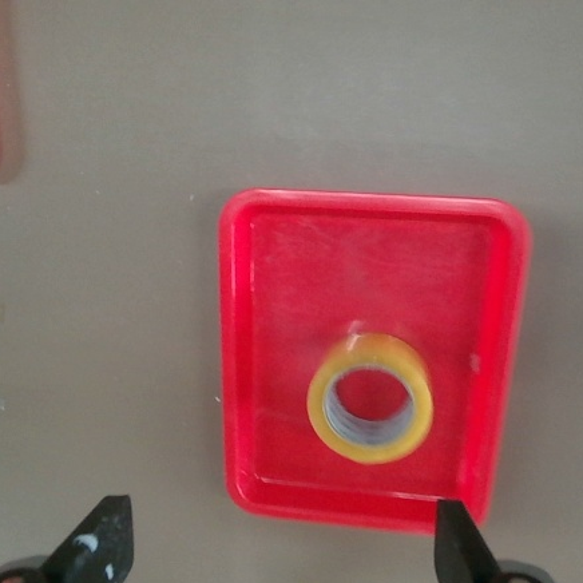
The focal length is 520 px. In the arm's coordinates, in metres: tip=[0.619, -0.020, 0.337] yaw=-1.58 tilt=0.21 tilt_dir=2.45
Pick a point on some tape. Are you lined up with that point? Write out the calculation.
Tape: pixel (372, 397)
Where the gripper would land: (354, 288)
Error right in the image ≈ 0.018 m
Error up in the image ≈ -0.111 m
Image right, in the arm's axes = (cos(yaw), sin(yaw)) = (cos(-1.58), sin(-1.58)) = (-0.009, -1.000)
Image up, in the arm's axes = (-sin(yaw), cos(yaw)) = (1.000, -0.009)
Move = error right × image right + error up × image up = 0.018 × (-0.009, -1.000) + (-0.111) × (1.000, -0.009) = (-0.111, -0.017) m
New position = tip + move = (0.619, -0.020) + (-0.111, -0.017) = (0.508, -0.037) m
Length of the move = √((-0.111)² + (-0.017)²) = 0.112 m
Lined up (within 0.02 m)? 0.112 ≥ 0.02, so no
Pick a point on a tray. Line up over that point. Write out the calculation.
Tray: pixel (241, 334)
Where the gripper would land: (354, 288)
Error right in the image ≈ -0.108 m
Error up in the image ≈ -0.043 m
Image right, in the arm's axes = (cos(yaw), sin(yaw)) = (cos(-1.58), sin(-1.58)) = (-0.009, -1.000)
Image up, in the arm's axes = (-sin(yaw), cos(yaw)) = (1.000, -0.009)
Move = error right × image right + error up × image up = -0.108 × (-0.009, -1.000) + (-0.043) × (1.000, -0.009) = (-0.042, 0.108) m
New position = tip + move = (0.619, -0.020) + (-0.042, 0.108) = (0.577, 0.088) m
Length of the move = √((-0.042)² + 0.108²) = 0.116 m
Lined up already (within 0.02 m)? 0.116 ≥ 0.02, so no
